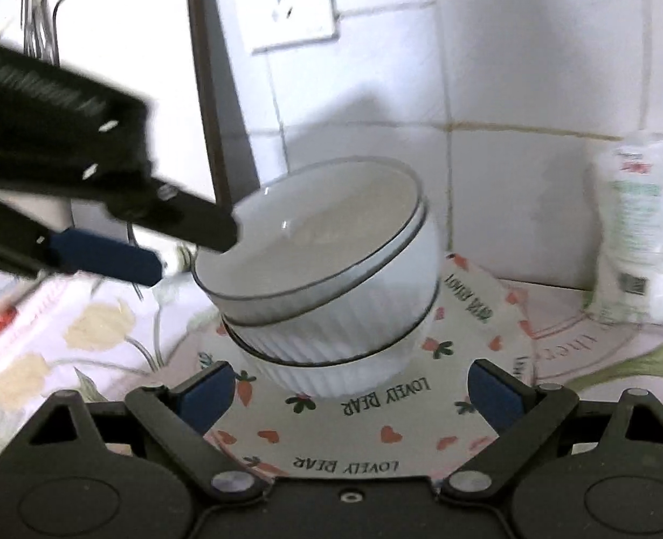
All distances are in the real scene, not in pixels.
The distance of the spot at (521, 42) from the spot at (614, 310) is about 21.0 cm.
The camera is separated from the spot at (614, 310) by 25.0 cm.
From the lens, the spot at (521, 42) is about 22.6 cm away.
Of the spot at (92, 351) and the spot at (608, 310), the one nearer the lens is the spot at (608, 310).
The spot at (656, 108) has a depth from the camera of 19.9 cm.
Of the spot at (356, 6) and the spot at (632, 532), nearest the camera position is the spot at (632, 532).
